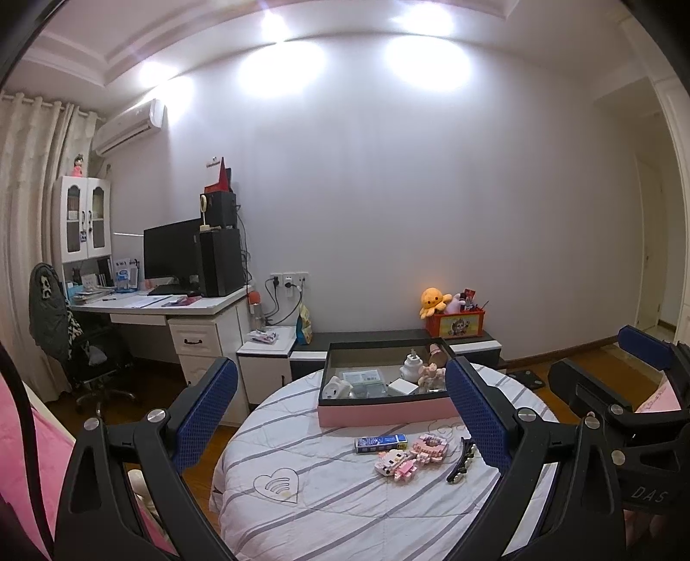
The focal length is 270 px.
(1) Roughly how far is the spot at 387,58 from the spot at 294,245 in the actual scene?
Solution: Roughly 1.45m
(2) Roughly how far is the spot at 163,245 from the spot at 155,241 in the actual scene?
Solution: Roughly 0.09m
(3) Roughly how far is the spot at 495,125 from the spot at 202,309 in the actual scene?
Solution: Roughly 2.07m
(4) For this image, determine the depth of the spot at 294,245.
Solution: Roughly 1.55m
